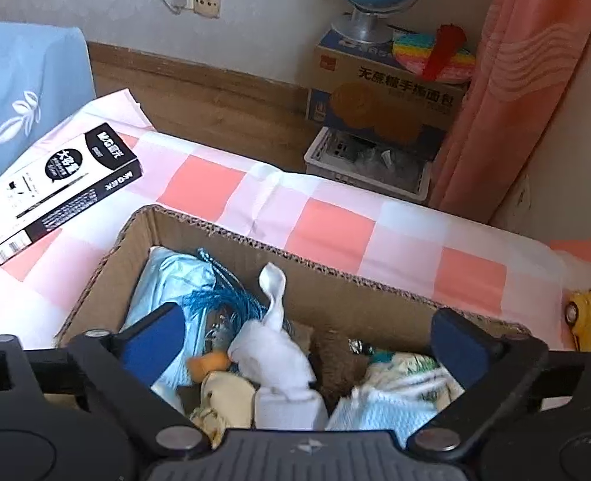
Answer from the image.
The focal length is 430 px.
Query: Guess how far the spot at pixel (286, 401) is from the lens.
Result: 20.7 centimetres.
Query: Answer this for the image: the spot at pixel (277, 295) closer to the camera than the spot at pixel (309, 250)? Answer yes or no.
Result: Yes.
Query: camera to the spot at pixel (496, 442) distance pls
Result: 5.6 centimetres.
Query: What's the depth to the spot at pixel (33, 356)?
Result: 8.3 centimetres.
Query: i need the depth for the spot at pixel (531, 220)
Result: 63.3 centimetres.
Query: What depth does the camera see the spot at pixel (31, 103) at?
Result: 64.9 centimetres.
